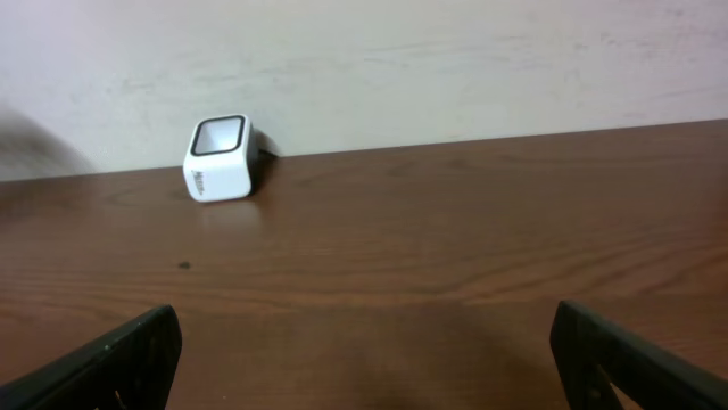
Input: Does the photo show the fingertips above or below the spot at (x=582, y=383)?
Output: Above.
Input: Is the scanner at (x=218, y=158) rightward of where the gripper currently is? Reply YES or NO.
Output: NO.
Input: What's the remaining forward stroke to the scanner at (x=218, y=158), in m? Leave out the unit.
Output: 0.398
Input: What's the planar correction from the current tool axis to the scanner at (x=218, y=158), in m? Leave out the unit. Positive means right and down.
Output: (-0.192, 0.079)
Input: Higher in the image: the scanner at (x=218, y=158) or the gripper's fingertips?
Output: The scanner at (x=218, y=158).
